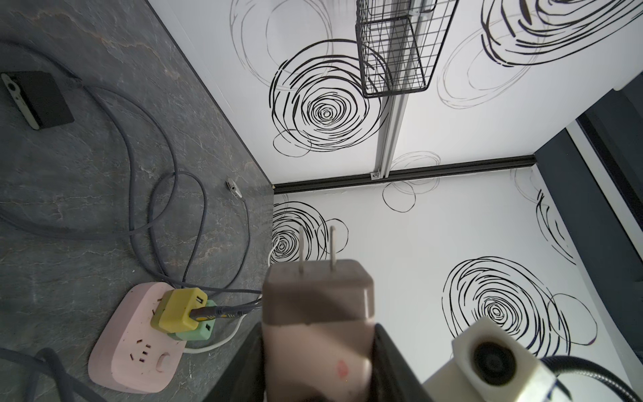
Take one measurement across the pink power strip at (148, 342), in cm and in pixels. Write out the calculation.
Real span ≈ 9.7 cm
Endpoints: (108, 322), (180, 358)
Span in the image = √((180 − 108)² + (358 − 322)²) = 80 px
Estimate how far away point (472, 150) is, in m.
0.758
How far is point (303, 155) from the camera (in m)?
0.738
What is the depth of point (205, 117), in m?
0.447
